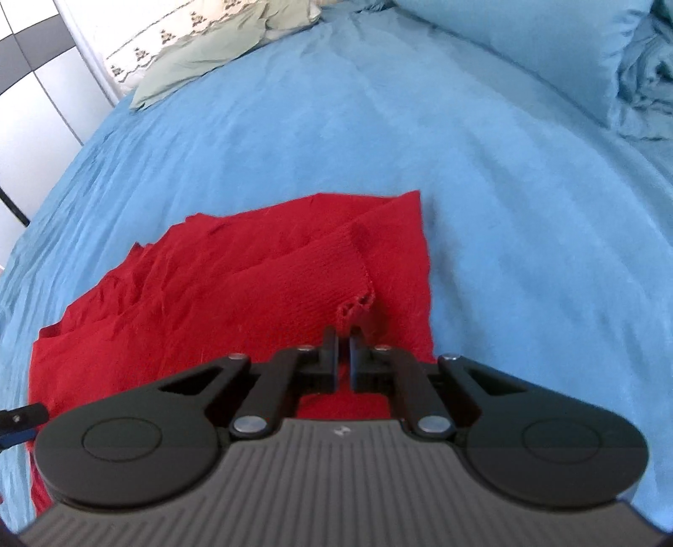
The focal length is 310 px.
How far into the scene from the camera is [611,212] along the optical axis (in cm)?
14.5

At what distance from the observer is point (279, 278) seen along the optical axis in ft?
0.514

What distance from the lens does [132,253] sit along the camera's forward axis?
0.888 feet

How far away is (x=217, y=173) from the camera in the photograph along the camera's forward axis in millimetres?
305

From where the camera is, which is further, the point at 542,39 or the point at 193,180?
the point at 193,180

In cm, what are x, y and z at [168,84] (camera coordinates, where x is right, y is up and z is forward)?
(-52.2, 55.1, 70.9)

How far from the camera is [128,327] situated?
0.204m

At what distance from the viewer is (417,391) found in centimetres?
7.2

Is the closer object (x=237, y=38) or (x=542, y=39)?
(x=542, y=39)

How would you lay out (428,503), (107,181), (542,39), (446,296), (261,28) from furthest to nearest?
1. (261,28)
2. (107,181)
3. (542,39)
4. (446,296)
5. (428,503)

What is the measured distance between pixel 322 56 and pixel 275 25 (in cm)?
41.1

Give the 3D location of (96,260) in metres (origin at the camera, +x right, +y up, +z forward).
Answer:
(-0.306, 0.013, 0.301)

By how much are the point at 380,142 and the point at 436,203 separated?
9.4 cm

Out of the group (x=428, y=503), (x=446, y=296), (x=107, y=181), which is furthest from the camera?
(x=107, y=181)

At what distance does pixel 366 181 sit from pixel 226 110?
33.8 cm

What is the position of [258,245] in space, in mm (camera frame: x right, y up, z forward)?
(-58, 17, 209)

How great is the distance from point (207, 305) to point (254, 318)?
38 mm

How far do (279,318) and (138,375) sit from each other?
4.61 inches

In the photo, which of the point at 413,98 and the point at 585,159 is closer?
the point at 585,159

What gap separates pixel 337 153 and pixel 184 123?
39.7 centimetres

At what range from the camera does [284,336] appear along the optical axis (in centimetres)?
14.5

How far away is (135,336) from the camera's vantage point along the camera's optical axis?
0.197 m

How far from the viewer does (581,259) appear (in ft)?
0.454
